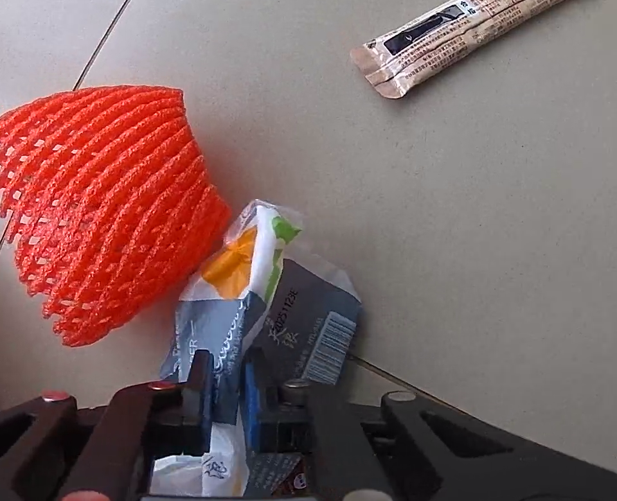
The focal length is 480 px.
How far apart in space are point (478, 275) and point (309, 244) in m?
0.081

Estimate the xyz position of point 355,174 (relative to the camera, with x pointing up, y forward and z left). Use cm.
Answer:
(3.4, 21.8, -2.2)

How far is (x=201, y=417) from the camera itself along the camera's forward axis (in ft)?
0.325

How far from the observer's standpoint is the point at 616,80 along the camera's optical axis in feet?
0.719

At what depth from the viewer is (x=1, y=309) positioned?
21.7 centimetres

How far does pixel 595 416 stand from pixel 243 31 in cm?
27.0

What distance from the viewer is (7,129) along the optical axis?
6.47 inches

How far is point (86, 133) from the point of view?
0.534 ft

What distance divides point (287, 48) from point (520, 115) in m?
0.119

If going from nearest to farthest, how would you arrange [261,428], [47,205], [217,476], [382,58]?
[261,428] < [217,476] < [47,205] < [382,58]

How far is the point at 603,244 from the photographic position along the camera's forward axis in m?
0.218

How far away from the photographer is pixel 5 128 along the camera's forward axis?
0.164 meters

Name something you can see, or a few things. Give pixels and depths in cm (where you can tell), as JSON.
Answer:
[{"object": "orange foam net", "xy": [103, 210]}, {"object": "floor", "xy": [520, 218], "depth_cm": 21.7}, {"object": "crumpled snack wrapper", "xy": [265, 313]}]

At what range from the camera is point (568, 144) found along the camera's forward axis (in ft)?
0.716

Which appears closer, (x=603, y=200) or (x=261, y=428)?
(x=261, y=428)

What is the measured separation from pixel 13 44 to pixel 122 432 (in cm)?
24.5

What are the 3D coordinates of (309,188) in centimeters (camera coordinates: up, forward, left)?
(2.8, 21.8, -0.1)

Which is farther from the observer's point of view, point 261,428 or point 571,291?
point 571,291
